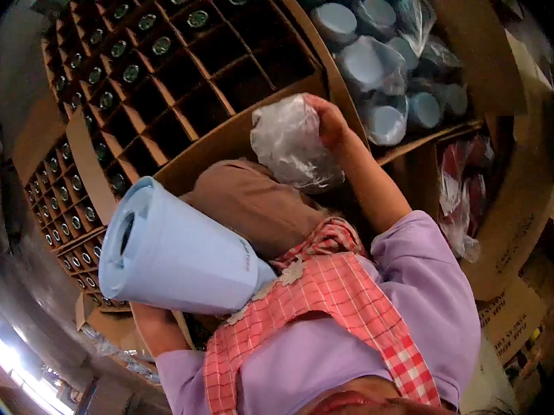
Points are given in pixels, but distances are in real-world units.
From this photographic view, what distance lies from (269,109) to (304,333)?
321mm

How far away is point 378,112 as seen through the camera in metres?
0.41

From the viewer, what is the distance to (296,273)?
0.27 m

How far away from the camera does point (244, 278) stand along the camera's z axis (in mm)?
256

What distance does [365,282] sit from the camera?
0.694ft

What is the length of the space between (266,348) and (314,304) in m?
0.07

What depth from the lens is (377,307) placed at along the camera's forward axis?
0.589 ft

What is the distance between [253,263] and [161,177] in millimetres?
369

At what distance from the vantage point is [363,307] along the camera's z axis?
7.38 inches

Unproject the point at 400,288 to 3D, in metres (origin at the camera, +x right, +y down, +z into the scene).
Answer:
(0.132, 0.085, 0.189)

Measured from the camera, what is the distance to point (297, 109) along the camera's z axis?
0.32 m

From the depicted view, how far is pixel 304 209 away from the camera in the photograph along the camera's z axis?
1.159ft

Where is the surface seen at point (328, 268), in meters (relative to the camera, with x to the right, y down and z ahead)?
(0.065, 0.076, 0.257)

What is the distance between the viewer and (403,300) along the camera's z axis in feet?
0.57

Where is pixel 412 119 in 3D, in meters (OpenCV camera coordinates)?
(0.342, -0.218, 0.428)
